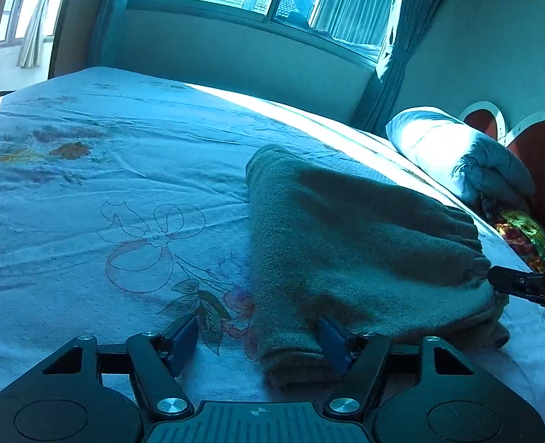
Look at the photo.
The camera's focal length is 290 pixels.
### In this picture, how far from the camera is the spot at pixel x=256, y=325? I need it in m.
~0.151 meters

### In this picture, how far from the camera is the flowered bedsheet near x=82, y=214? I need it in m.
~0.209 meters

### In this picture, how far from the camera is the spot at pixel x=349, y=287? I need it in m.
~0.176 meters

### In this picture, how far from the camera is the spot at pixel x=39, y=175? I need it in m.
~0.241 meters

### In this picture, how far from the camera is the spot at pixel x=328, y=61? I need it in m.
~1.605 meters

### In this picture, how far from the camera is the spot at pixel x=52, y=229? I need it in m.
~0.182 meters

